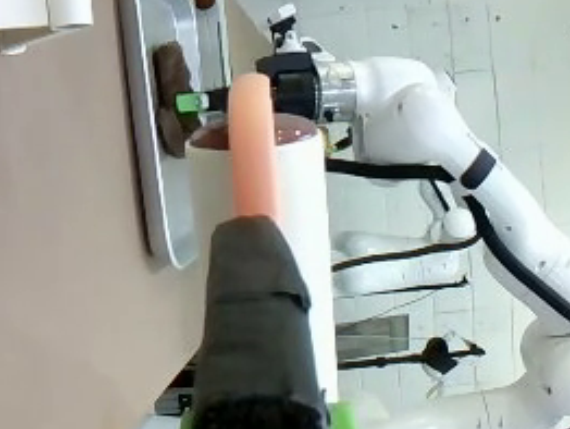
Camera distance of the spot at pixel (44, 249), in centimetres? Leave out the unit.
59.1
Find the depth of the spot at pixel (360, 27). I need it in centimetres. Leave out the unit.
414.2
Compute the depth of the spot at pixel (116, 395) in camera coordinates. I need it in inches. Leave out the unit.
28.5
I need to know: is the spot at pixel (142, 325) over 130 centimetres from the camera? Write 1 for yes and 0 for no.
0
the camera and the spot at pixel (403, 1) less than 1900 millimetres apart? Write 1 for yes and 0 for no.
0
